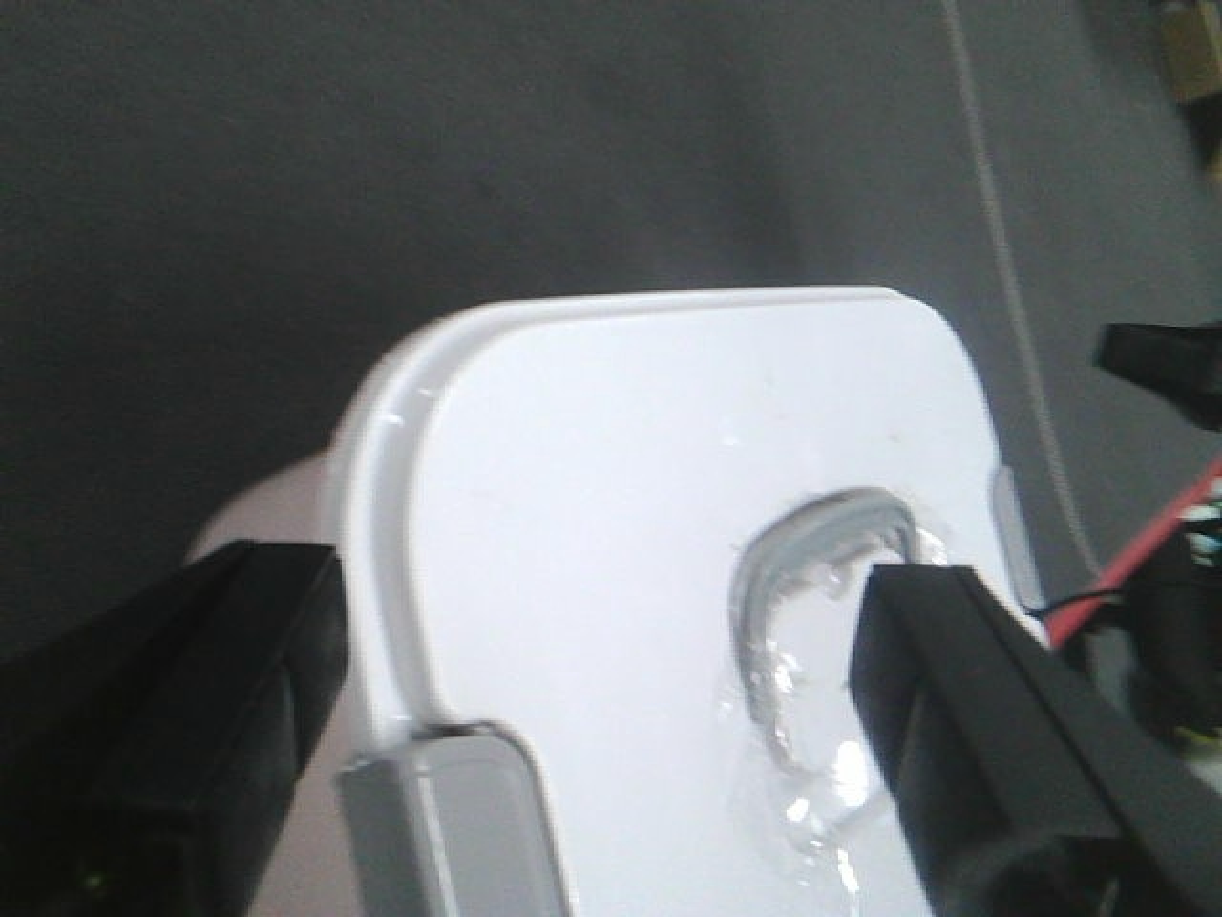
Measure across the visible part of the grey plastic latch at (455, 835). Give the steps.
Actual size: about 3.9 cm
Edges: (355, 856), (544, 817)
Size in the image = sqrt((544 - 355)^2 + (856 - 817)^2) = 193 px
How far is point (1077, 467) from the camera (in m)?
0.907
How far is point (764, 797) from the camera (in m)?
0.241
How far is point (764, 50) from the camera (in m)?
0.680
